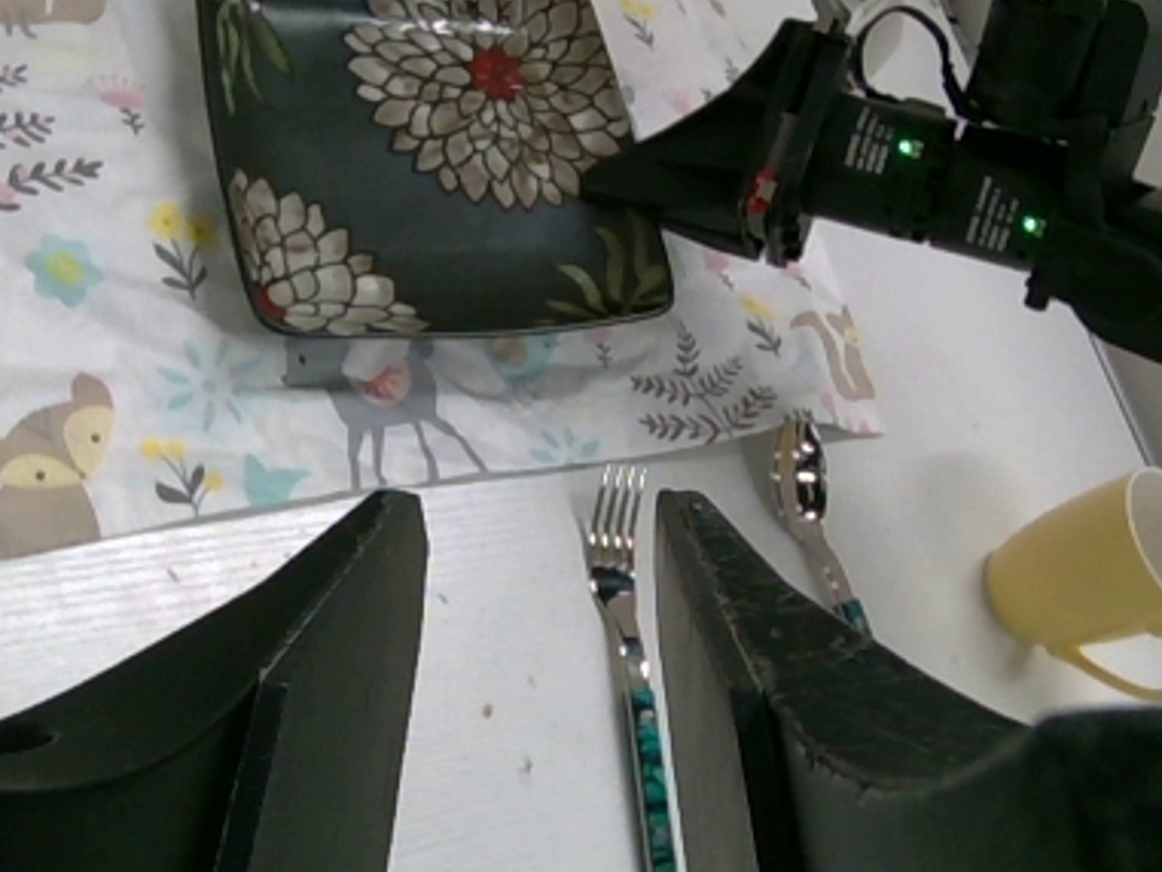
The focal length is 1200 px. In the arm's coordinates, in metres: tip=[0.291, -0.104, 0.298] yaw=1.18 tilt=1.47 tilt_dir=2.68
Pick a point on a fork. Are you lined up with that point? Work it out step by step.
Fork: at (614, 516)
Spot straight below the gripper: (44, 863)
Offset right in the picture: about 0.209 m
Offset up in the picture: about 0.166 m
Picture right, in the arm's axes = (cos(yaw), sin(yaw)) = (cos(1.18), sin(1.18)) = (0.381, 0.925)
Picture up, in the arm's axes = (-sin(yaw), cos(yaw)) = (-0.925, 0.381)
Move = offset right * picture right + offset up * picture up = 0.209 * (0.381, 0.925) + 0.166 * (-0.925, 0.381) = (-0.074, 0.257) m
Goal = tip + move = (0.291, -0.104) + (-0.074, 0.257) = (0.217, 0.153) m
Length of the move = sqrt((-0.074)^2 + 0.257^2) = 0.267 m
Lined up (within 0.02 m)? 0.267 >= 0.02, so no
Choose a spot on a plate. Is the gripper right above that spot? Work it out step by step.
Plate: at (419, 111)
Spot straight below the gripper: (44, 863)
Offset right in the picture: about 0.083 m
Offset up in the picture: about 0.321 m
Picture right, in the arm's axes = (cos(yaw), sin(yaw)) = (cos(1.18), sin(1.18)) = (0.381, 0.925)
Picture up, in the arm's axes = (-sin(yaw), cos(yaw)) = (-0.925, 0.381)
Move = offset right * picture right + offset up * picture up = 0.083 * (0.381, 0.925) + 0.321 * (-0.925, 0.381) = (-0.265, 0.199) m
Goal = tip + move = (0.291, -0.104) + (-0.265, 0.199) = (0.026, 0.095) m
Length of the move = sqrt((-0.265)^2 + 0.199^2) = 0.331 m
Lined up (within 0.02 m)? 0.331 >= 0.02, so no
